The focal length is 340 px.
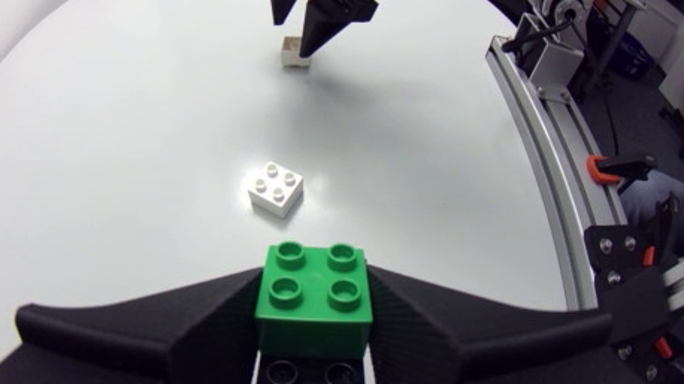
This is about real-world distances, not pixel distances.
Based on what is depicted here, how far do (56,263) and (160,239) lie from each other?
0.110 meters

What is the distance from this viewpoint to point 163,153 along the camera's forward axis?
0.282m

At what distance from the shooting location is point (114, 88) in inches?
12.78

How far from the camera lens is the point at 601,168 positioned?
0.252 metres

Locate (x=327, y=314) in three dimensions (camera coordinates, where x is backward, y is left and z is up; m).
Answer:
(-0.086, 0.003, -0.032)

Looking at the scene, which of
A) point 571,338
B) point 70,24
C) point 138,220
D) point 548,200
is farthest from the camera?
point 70,24

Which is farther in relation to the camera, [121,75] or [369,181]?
[121,75]

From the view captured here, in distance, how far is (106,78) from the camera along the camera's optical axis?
0.334m

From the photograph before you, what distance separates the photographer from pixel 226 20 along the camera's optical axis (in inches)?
16.00

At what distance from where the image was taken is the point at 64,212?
0.238 meters

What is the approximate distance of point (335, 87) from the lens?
343mm

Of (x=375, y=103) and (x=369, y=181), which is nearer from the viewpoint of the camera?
(x=369, y=181)

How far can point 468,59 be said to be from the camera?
1.303 feet

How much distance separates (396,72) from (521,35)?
0.532 feet

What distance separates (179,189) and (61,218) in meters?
0.128

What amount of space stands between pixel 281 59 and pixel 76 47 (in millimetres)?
357

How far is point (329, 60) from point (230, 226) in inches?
8.76

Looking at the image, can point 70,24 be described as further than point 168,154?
Yes

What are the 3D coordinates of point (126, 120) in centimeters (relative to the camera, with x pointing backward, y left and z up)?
(-30.0, 22.6, 7.5)

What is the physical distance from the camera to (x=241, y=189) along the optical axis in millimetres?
270

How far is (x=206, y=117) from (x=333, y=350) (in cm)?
28.0

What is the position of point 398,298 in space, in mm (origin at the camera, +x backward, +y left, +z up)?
(-72, -13, -23)

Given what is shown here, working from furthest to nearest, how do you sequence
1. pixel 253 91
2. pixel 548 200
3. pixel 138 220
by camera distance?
1. pixel 253 91
2. pixel 548 200
3. pixel 138 220
